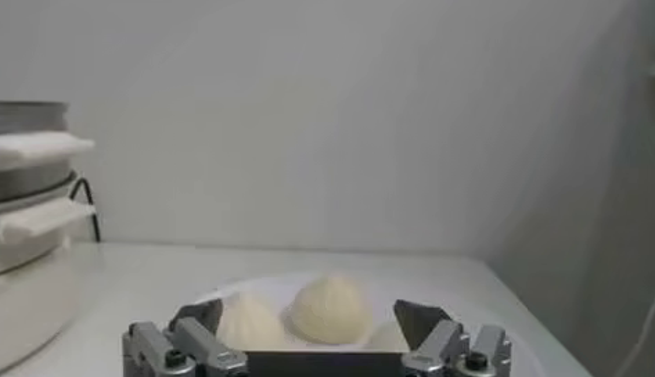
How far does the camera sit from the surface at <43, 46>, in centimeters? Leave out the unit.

62.6

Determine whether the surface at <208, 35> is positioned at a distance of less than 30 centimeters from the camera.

No.

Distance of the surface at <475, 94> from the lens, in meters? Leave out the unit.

0.624

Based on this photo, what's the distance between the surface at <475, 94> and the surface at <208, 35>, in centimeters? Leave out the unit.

37.0

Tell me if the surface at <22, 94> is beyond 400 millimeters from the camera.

Yes.

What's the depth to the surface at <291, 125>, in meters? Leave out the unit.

0.636

